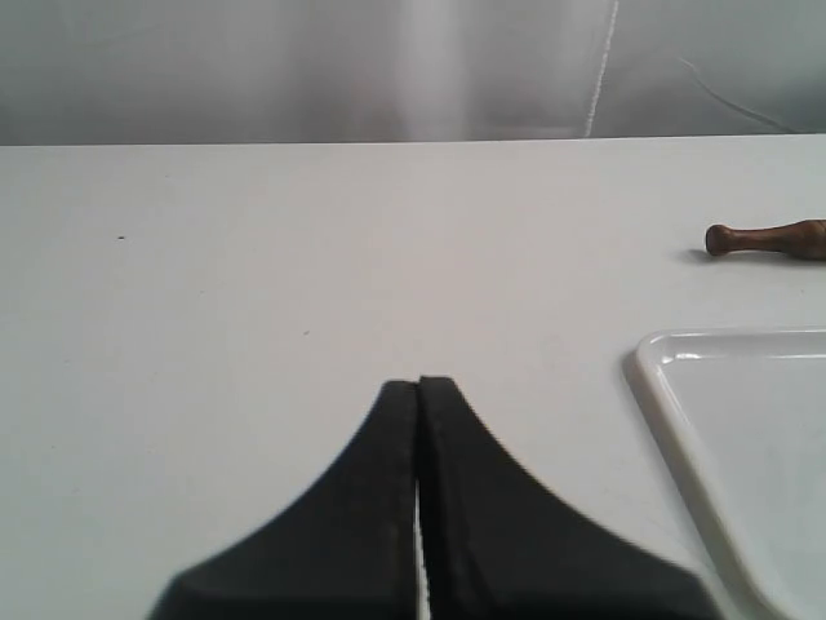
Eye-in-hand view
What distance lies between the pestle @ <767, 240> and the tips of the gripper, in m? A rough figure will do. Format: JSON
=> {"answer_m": 0.43}
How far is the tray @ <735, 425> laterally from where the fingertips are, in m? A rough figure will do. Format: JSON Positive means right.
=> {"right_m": 0.17}
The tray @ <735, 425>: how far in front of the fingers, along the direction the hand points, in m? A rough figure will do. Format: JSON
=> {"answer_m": 0.19}
